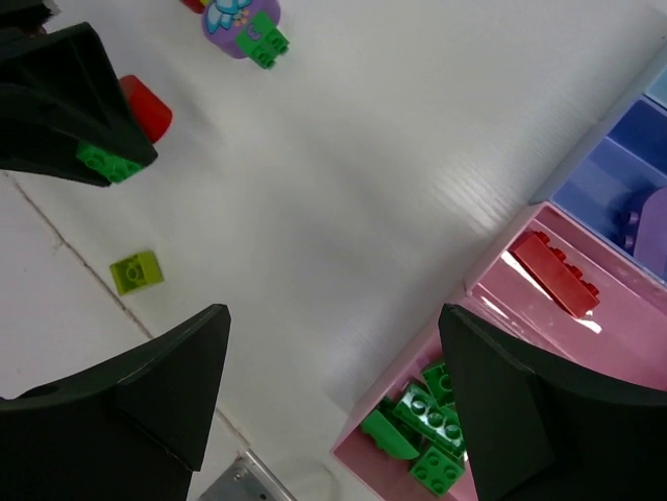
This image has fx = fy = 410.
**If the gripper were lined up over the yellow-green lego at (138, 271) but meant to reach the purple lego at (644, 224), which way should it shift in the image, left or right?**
right

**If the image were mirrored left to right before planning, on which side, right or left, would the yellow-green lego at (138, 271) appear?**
right

